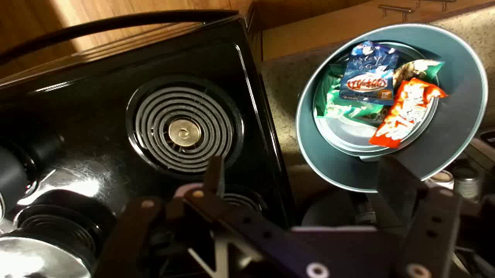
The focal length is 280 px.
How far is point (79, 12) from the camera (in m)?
1.26
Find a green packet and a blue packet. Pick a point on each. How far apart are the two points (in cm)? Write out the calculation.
Green packet: pixel (334, 107), depth: about 50.0 cm
Blue packet: pixel (366, 84), depth: about 46.7 cm
Offset across the image: about 5.6 cm
Depth offset = 50.0 - 46.7 = 3.3 cm
Total distance = sqrt(offset across the image^2 + depth offset^2) = sqrt(5.6^2 + 3.3^2) = 6.5 cm
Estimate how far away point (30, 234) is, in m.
0.59
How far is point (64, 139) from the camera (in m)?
0.58
